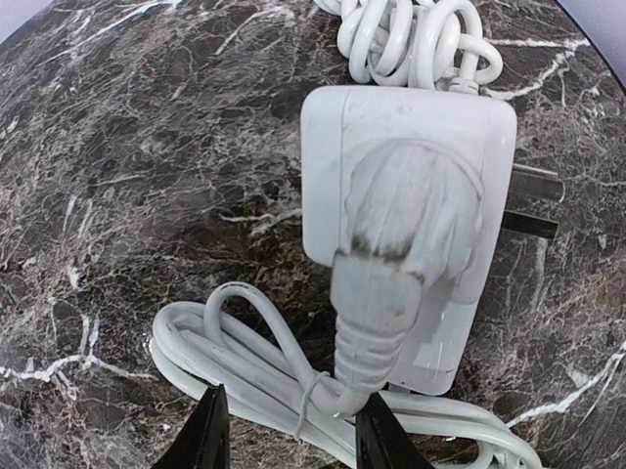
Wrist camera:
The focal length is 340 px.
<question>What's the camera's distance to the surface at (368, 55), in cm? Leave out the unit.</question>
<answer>14.8</answer>
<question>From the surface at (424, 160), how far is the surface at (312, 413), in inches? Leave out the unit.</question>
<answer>4.0</answer>
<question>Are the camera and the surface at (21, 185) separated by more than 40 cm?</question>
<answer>Nope</answer>
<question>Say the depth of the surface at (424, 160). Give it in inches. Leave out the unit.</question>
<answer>3.5</answer>
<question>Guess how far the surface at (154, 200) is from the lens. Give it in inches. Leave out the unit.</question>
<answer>6.5</answer>
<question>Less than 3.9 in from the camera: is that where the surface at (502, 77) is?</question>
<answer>Nope</answer>
